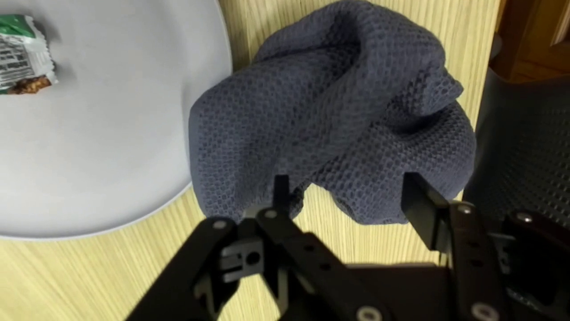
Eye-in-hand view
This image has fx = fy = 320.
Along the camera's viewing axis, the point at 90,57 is 21.3 centimeters out.
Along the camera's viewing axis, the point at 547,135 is 47.4 centimeters out.
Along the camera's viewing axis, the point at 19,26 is 18.5 centimeters out.
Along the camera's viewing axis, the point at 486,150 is 59.3 centimeters out.
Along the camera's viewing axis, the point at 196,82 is 23.3 centimeters out.
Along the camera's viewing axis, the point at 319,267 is 8.6 centimeters out.
